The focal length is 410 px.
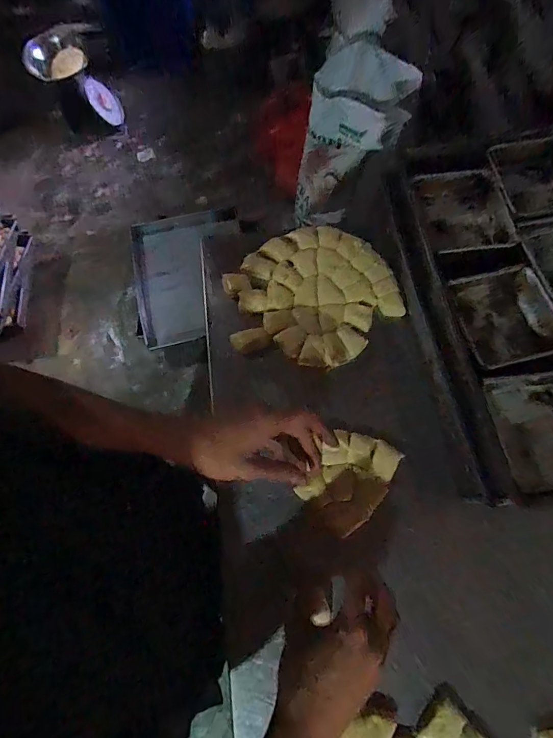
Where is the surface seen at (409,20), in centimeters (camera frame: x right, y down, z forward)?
(40.6, -106.5, 124.2)

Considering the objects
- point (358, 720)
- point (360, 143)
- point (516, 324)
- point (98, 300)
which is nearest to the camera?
point (358, 720)

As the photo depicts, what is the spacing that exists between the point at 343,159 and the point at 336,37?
0.75 metres

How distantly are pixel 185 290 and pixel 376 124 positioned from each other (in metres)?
0.83

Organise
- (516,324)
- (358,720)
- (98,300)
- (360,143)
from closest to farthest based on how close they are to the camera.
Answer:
(358,720), (516,324), (360,143), (98,300)

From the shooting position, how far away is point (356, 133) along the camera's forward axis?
0.99 m

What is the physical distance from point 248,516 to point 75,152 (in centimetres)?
168.2

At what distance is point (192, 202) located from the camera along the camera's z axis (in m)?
1.69

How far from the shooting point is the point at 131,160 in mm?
1631

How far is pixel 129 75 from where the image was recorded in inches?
63.26

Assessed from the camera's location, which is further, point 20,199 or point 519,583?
point 20,199

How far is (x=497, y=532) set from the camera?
1.497 ft

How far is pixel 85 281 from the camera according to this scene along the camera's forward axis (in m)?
1.55

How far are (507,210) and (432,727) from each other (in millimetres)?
586

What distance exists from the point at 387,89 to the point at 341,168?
0.22m

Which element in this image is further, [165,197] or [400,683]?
[165,197]

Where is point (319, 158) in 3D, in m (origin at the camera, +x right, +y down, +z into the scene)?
(0.116, -0.573, 1.108)

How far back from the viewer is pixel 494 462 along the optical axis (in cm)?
44.7

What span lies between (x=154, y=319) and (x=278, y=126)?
900 mm

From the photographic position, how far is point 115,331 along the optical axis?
4.819 feet

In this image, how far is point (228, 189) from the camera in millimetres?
1683

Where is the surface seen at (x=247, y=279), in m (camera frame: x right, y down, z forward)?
(-0.040, -0.123, 0.560)

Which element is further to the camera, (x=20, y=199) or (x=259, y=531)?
(x=20, y=199)
